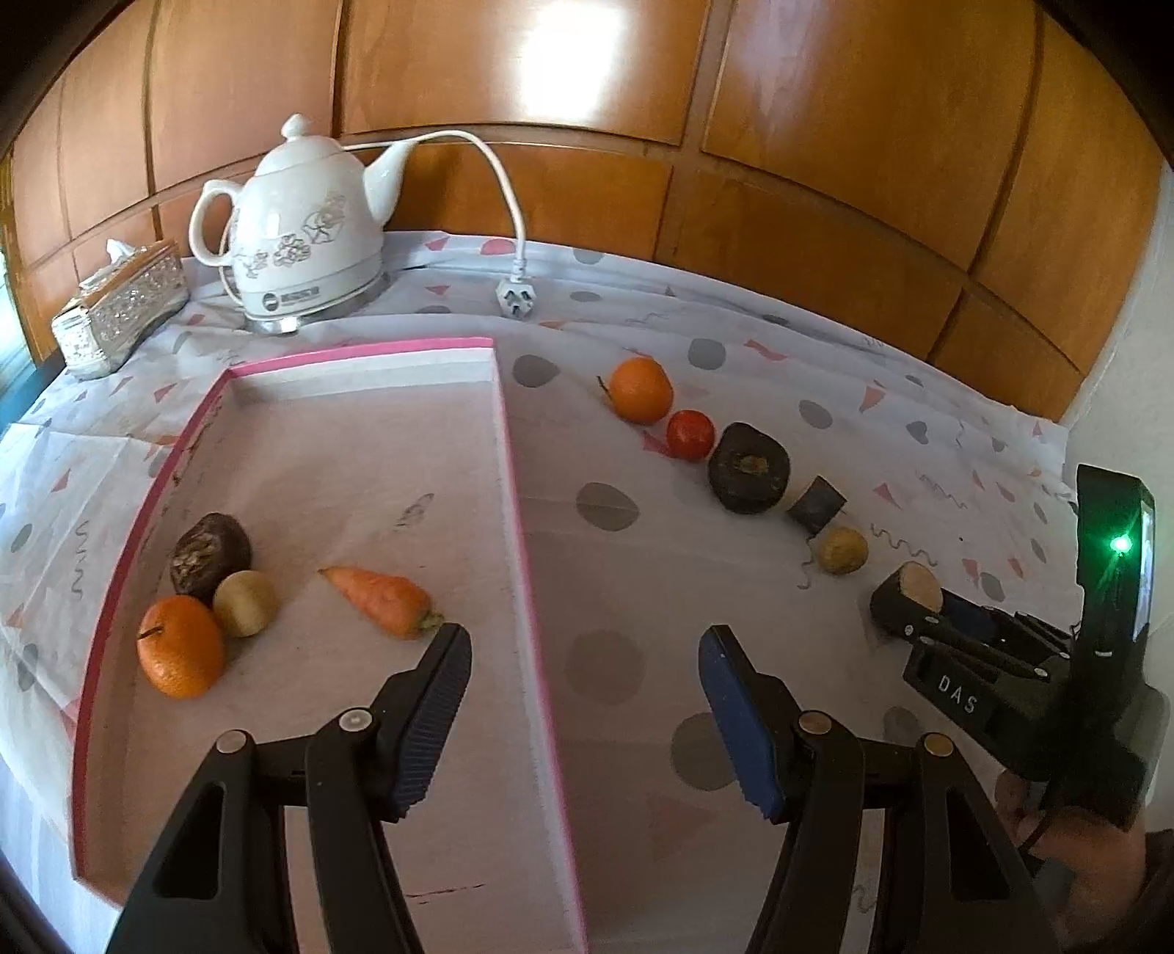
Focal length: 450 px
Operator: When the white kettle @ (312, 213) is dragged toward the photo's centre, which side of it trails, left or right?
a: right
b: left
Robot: b
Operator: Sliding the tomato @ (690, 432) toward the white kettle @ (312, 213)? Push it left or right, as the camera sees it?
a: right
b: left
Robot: b
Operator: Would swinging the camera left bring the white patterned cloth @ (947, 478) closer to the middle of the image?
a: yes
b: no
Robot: b
